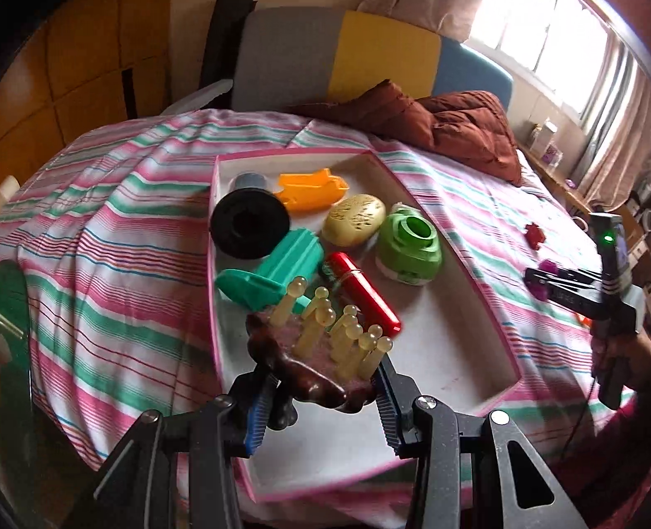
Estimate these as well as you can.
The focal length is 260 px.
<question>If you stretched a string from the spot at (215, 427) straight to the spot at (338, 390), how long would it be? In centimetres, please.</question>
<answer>4.4 cm</answer>
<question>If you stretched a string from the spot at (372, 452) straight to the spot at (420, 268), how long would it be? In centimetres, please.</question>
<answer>13.1 cm</answer>
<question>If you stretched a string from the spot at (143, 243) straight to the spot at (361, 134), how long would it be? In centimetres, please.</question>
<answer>38.8 cm</answer>
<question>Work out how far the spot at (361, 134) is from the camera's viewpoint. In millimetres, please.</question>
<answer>417 mm</answer>
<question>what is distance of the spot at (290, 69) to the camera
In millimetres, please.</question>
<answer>749 mm</answer>
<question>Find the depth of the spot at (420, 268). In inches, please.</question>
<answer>7.1 in</answer>
